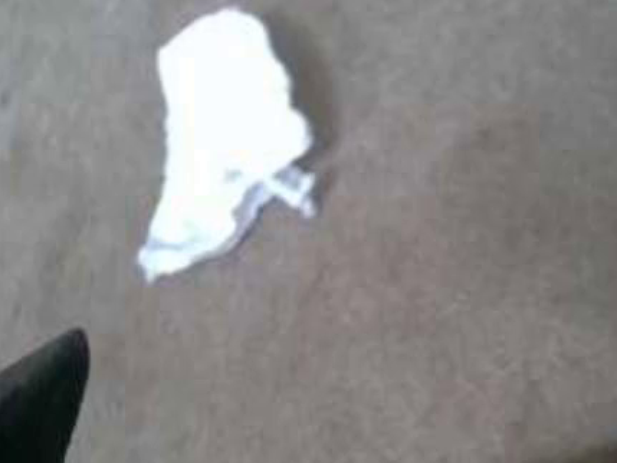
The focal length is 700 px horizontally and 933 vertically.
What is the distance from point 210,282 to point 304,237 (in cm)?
4.6

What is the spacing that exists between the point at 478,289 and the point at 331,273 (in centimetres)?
6.1

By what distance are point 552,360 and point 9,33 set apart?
31.8 cm

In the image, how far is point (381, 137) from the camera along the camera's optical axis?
11.50 inches

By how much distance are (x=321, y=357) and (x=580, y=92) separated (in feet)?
0.41

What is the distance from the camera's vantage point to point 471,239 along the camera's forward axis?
0.27 metres

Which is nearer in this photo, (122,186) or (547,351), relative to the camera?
(547,351)

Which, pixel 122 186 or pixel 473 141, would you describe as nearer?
pixel 473 141

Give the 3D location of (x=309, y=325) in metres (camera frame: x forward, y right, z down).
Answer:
(0.286, 0.001, 0.029)

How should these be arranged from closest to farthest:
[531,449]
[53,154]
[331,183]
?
[531,449] → [331,183] → [53,154]

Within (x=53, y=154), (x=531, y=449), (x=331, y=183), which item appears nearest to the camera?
(x=531, y=449)

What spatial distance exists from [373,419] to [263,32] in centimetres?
13.6

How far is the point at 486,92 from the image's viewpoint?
277mm

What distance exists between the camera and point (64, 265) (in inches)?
13.74

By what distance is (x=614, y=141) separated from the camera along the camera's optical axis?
252 mm

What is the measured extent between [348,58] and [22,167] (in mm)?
182

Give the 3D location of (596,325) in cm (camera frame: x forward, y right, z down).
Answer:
(24.0, 10.1, 2.5)

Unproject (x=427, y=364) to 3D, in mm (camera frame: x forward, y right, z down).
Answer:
(262, 46, 38)

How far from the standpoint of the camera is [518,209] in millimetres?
261

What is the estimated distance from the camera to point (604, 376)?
235mm

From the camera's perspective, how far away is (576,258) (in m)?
0.25

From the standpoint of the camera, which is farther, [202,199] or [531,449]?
[202,199]

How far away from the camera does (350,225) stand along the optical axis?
289 mm
